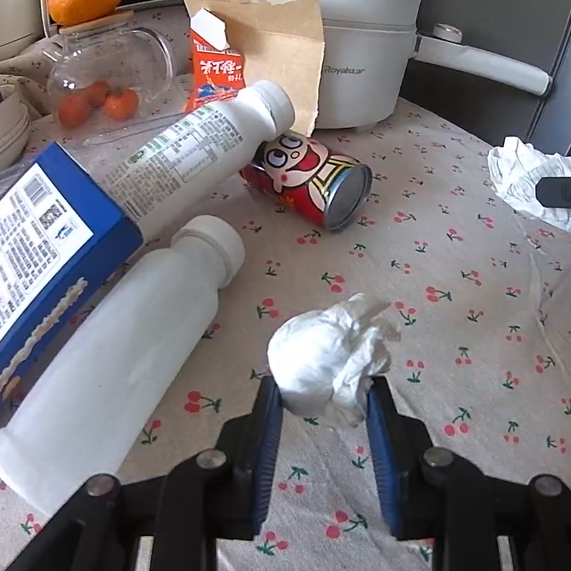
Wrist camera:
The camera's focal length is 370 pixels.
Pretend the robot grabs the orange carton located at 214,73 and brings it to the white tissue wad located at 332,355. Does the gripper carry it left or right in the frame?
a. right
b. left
a. right

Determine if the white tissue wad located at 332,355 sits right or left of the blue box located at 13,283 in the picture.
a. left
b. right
b. right

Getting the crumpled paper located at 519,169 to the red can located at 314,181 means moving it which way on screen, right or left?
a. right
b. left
b. left

